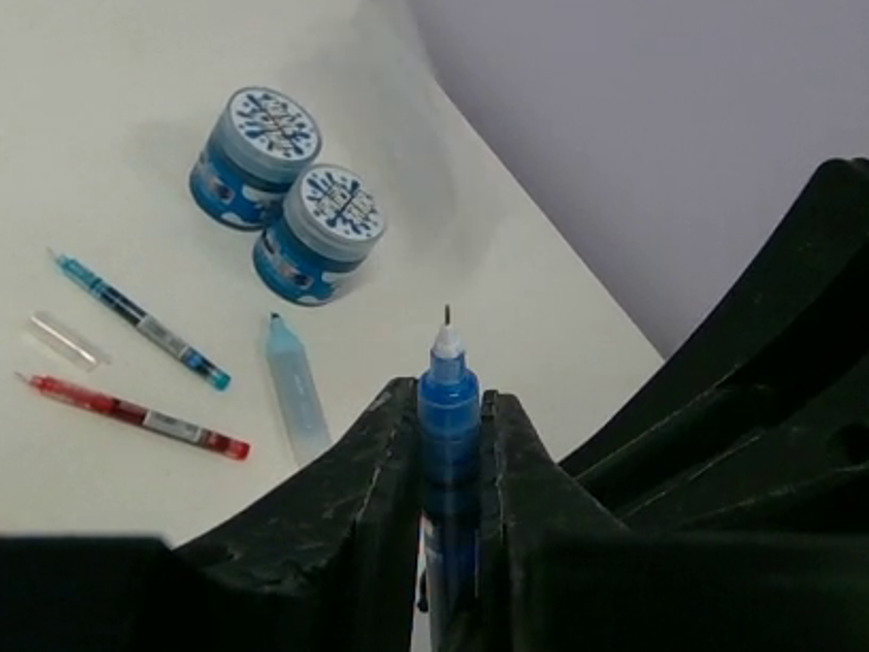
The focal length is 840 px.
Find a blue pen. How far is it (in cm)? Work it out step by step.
Pixel: (82, 275)
Endpoints: (51, 250), (226, 386)
Size in pixels = √((226 - 51)² + (386 - 250)²) = 222 px
Physical size ≈ 12.2 cm
Distance = focal length · physical size / size in pixels = 840 · 12.2 / 222 = 46.2 cm
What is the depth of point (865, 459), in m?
0.145
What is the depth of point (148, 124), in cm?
55.9
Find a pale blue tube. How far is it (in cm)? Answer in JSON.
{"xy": [303, 414], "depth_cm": 49.2}
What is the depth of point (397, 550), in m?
0.106
